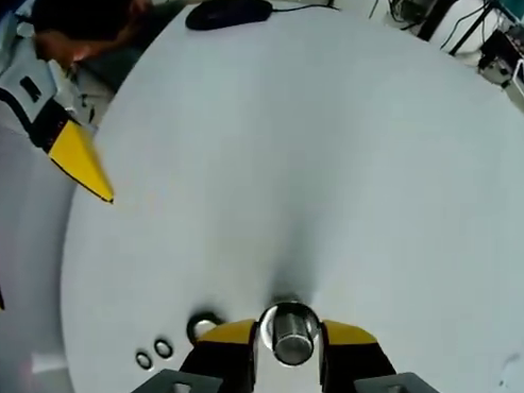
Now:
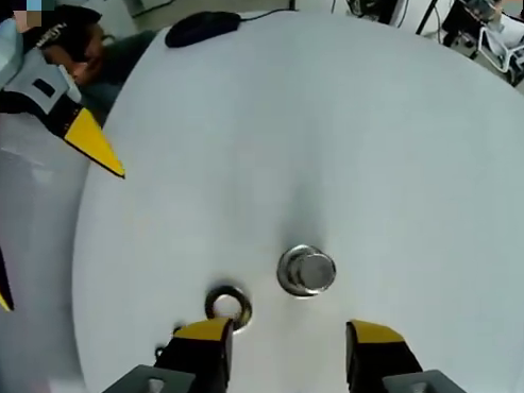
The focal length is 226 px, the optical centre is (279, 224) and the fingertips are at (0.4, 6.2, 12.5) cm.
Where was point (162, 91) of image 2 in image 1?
[173, 81]
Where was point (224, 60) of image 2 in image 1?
[246, 54]
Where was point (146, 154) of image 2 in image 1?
[145, 154]
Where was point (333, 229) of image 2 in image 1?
[325, 256]
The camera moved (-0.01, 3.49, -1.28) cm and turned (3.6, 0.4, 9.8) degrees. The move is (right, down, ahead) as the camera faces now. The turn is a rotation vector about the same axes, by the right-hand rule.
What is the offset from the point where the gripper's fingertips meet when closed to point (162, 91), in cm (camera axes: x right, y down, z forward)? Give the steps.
Same point in image 1: (173, 81)
Lens distortion: too large to triangulate
Depth: about 19.6 cm
Right of the camera: about -13.2 cm
Down from the camera: about -14.9 cm
From the fingertips = (right, down, depth) - fingertips = (-13.2, -14.9, 19.6) - (0.4, 6.2, 12.5) = (-13.6, -21.1, 7.1) cm
Is that point where the fingertips would close? no
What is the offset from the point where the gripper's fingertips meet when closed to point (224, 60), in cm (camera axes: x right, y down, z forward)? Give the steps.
Same point in image 1: (246, 54)
Lens distortion: too large to triangulate
Depth: about 20.3 cm
Right of the camera: about -6.3 cm
Down from the camera: about -18.8 cm
From the fingertips = (right, down, depth) - fingertips = (-6.3, -18.8, 20.3) - (0.4, 6.2, 12.5) = (-6.7, -25.0, 7.8) cm
Is that point where the fingertips would close? no
